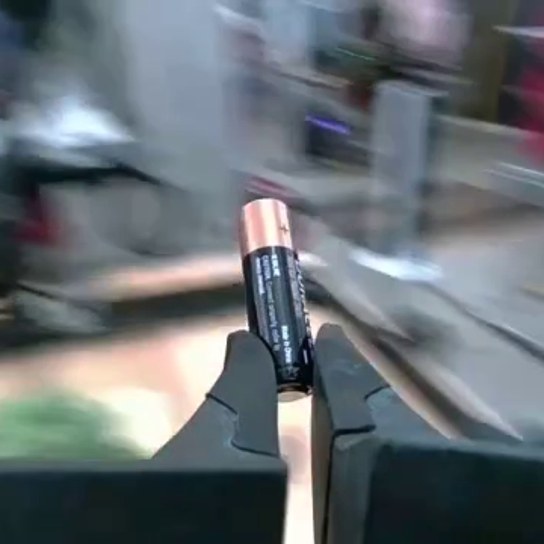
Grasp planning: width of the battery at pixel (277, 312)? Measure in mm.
13 millimetres, roughly.
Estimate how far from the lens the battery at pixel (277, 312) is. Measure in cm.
It's 10.5 centimetres away.
